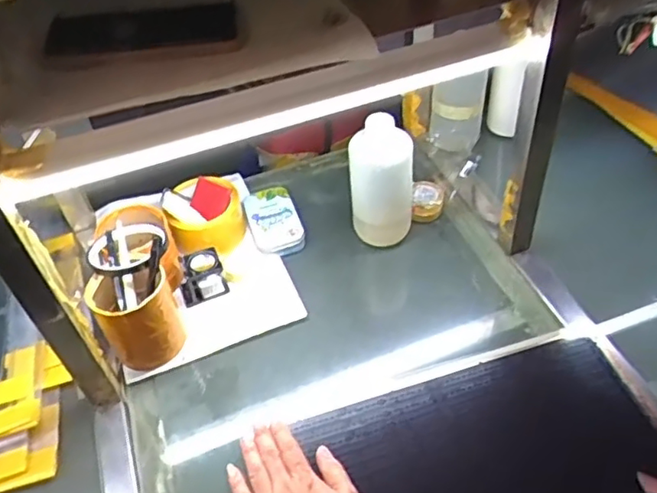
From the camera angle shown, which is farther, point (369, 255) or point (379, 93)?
point (369, 255)

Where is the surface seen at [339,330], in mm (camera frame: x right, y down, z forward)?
(13, 101, 740)

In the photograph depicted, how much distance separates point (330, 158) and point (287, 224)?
0.159 m

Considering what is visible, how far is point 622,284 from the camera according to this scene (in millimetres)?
1003

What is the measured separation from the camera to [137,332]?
64.2 cm

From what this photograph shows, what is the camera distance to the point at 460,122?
0.880 m

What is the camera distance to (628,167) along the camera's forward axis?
89.3 centimetres

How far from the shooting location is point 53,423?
2.127ft

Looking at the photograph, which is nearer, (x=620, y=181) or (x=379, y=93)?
(x=379, y=93)

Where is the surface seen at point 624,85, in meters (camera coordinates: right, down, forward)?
(0.496, -0.270, 1.026)

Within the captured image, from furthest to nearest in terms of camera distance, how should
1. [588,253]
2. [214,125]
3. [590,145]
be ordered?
[588,253]
[590,145]
[214,125]

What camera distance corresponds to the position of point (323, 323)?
726mm

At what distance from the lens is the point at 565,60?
600 mm

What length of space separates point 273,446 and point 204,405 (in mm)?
113

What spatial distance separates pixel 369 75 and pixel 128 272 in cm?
32.8

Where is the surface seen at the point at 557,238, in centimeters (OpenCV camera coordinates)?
(35.3, -1.2, 94.3)

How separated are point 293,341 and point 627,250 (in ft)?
1.931

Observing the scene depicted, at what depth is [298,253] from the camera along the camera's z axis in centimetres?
79.0

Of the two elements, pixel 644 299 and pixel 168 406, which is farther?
pixel 644 299

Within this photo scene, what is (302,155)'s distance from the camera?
2.940 ft

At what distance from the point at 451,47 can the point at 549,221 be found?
419mm

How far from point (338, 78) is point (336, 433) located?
1.134 feet

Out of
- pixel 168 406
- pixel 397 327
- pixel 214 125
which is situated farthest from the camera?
pixel 397 327
